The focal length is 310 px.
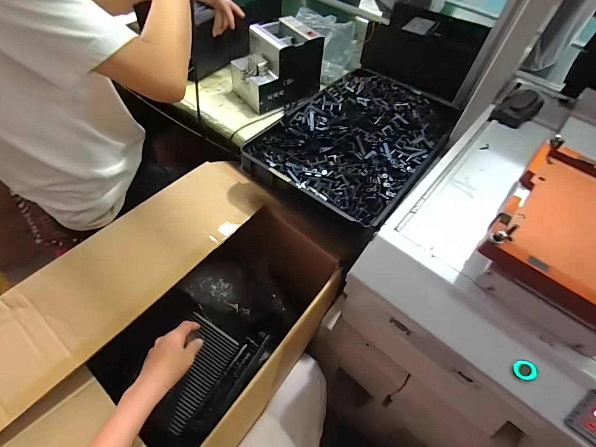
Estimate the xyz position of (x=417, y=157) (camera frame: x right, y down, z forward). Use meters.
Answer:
(0.233, -0.129, 0.610)

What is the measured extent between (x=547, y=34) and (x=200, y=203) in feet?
3.520

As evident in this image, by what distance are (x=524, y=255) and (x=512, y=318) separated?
76 mm

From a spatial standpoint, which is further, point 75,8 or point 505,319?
point 75,8

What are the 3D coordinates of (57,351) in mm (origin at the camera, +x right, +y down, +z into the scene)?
(-354, 189, 460)

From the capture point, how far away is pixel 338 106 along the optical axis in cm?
66.2

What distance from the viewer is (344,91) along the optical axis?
2.233 feet

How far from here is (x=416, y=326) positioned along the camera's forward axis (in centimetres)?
36.9

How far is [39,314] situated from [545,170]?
2.434 feet

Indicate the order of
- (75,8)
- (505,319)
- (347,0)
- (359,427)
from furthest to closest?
(347,0)
(359,427)
(75,8)
(505,319)

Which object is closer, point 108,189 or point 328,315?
point 328,315

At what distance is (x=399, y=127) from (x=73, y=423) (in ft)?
2.494

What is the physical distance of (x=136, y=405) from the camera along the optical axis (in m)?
0.398

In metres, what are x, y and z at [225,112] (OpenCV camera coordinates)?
(-0.172, -0.262, 0.738)

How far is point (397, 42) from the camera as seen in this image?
86.6 centimetres

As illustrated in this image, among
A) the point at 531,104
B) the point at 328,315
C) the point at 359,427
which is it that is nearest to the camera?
the point at 531,104

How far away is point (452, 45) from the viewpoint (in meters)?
0.822

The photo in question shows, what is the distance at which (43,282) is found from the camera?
1.672ft

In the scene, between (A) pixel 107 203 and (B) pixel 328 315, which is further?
(A) pixel 107 203

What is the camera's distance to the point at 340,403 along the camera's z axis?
878 mm

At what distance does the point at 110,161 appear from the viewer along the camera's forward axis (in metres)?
0.763

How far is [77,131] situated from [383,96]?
665mm

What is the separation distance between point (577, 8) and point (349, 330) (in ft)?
3.409
